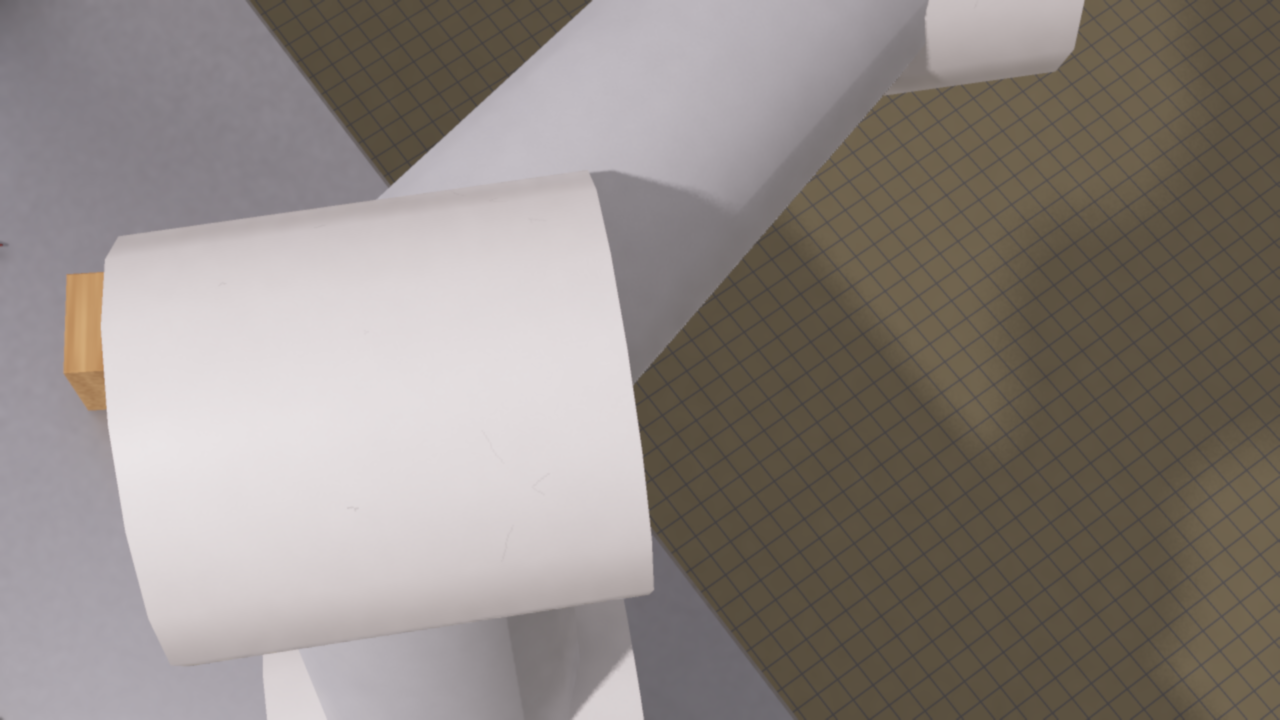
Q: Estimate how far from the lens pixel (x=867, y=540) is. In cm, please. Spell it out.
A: one hundred sixty-five centimetres
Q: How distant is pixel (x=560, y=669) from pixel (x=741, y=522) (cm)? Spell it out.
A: one hundred five centimetres
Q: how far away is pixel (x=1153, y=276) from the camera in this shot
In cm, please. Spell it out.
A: one hundred seventy-four centimetres
